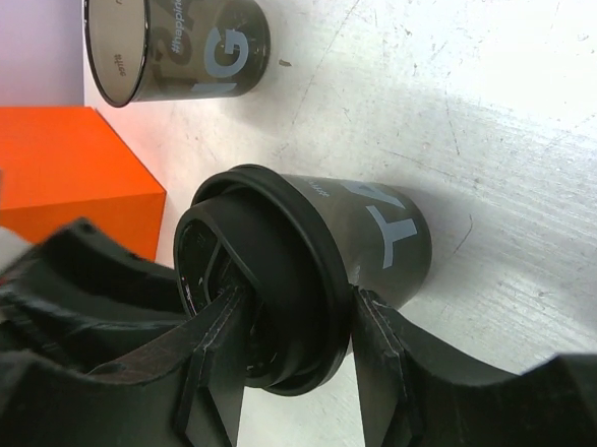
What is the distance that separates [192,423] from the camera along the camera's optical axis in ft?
0.217

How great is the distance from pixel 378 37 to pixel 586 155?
4.50 inches

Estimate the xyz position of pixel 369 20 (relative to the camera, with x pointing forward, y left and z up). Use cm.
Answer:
(21.0, -3.7, 10.7)

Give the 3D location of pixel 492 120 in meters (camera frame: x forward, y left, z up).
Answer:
(0.173, -0.085, 0.045)

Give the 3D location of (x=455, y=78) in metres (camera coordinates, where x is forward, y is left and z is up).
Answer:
(0.183, -0.072, 0.066)

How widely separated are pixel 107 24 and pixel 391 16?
0.174 m

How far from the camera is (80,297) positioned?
0.196 metres

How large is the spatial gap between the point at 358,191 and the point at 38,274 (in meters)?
0.156

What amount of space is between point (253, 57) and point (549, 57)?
0.538 feet

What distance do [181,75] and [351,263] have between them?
0.148m

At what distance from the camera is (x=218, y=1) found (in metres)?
0.224

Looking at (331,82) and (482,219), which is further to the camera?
(331,82)

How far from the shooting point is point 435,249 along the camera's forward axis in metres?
0.201

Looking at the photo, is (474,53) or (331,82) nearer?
(474,53)

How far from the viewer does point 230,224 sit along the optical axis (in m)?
0.129

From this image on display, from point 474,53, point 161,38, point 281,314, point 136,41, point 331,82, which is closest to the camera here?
point 281,314

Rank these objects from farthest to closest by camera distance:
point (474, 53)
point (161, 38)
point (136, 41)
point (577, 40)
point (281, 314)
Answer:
1. point (136, 41)
2. point (161, 38)
3. point (474, 53)
4. point (577, 40)
5. point (281, 314)

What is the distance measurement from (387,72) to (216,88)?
106 millimetres

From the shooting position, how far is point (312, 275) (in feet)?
0.416

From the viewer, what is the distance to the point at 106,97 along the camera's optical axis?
24.0 centimetres

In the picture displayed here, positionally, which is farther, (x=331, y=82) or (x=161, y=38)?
(x=331, y=82)

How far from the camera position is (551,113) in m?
0.157

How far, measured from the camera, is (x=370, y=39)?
212 millimetres
